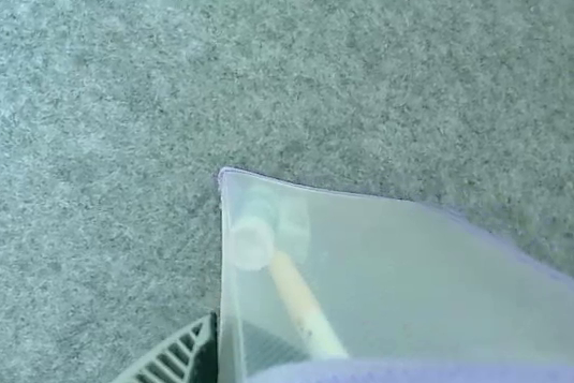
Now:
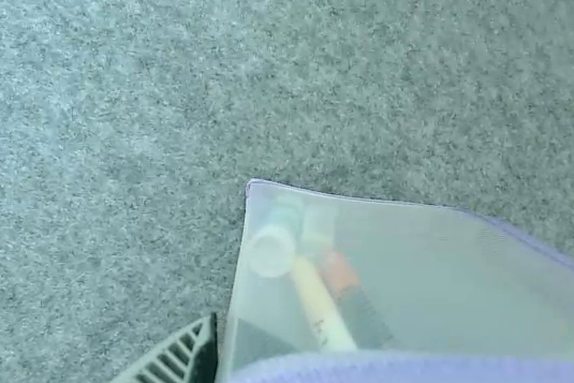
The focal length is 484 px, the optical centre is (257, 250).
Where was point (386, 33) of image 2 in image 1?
[327, 2]
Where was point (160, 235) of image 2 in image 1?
[119, 232]
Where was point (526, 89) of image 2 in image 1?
[476, 42]
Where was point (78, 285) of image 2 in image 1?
[41, 292]
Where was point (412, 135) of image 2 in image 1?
[365, 102]
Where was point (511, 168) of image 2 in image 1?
[469, 124]
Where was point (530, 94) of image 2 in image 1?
[481, 47]
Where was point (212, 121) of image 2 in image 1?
[159, 111]
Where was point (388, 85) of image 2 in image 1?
[335, 53]
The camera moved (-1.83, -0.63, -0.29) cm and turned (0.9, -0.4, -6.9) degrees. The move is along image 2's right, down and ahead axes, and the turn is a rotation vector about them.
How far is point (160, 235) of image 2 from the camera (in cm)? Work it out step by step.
Match in image 1: (119, 232)
Lens distortion: small
With the camera's turn undone = (119, 232) rotated by (-0.9, 0.4, 6.9) degrees = (125, 223)
Shift in x = 125 - 160 = -35 px
Pixels from centre = 125 - 257 = -132 px
Depth = (focal length · move right - pixels from centre · move ahead) / shift = (484 · (-1.83) - (-132) · (-0.29)) / (-35) = (-885.72 - 38.28) / (-35) = -924 / (-35) = 26.4 cm
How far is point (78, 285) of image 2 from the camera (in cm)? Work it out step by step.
Match in image 1: (41, 292)
Lens distortion: small
With the camera's turn undone = (41, 292) rotated by (-0.9, 0.4, 6.9) degrees = (41, 273)
Shift in x = 41 - 78 = -37 px
Pixels from centre = 41 - 257 = -216 px
Depth = (focal length · move right - pixels from centre · move ahead) / shift = (484 · (-1.83) - (-216) · (-0.29)) / (-37) = (-885.72 - 62.64) / (-37) = -948.36 / (-37) = 25.6 cm
